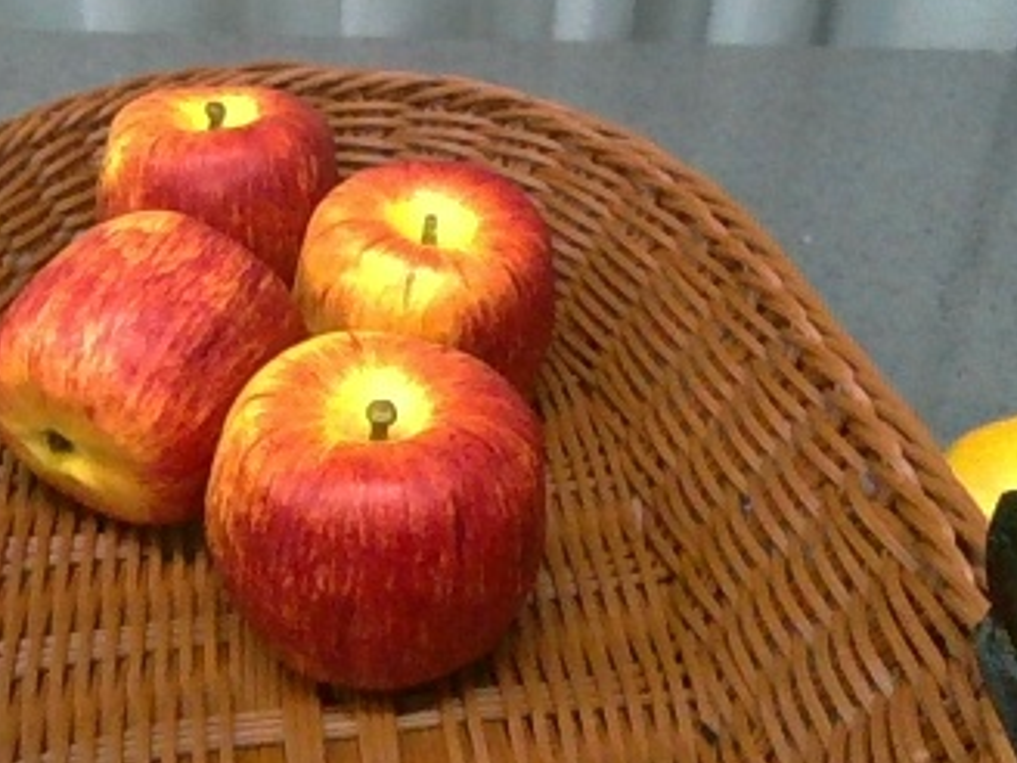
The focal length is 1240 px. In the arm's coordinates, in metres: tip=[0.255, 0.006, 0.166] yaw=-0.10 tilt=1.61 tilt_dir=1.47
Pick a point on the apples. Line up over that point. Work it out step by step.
Apples: pixel (376, 500)
Where the gripper would land: below the picture
Offset right in the picture ≈ -0.001 m
Offset up in the picture ≈ 0.097 m
Picture right, in the arm's axes = (cos(yaw), sin(yaw)) = (cos(-0.10), sin(-0.10)) = (0.995, -0.100)
Picture up, in the arm's axes = (-sin(yaw), cos(yaw)) = (0.100, 0.995)
Move = offset right × picture right + offset up × picture up = -0.001 × (0.995, -0.100) + 0.097 × (0.100, 0.995) = (0.009, 0.097) m
Goal = tip + move = (0.255, 0.006) + (0.009, 0.097) = (0.264, 0.103) m
Distance to move = √(0.009² + 0.097²) = 0.097 m
Lined up to begin with (within 0.02 m)? 0.097 ≥ 0.02, so no
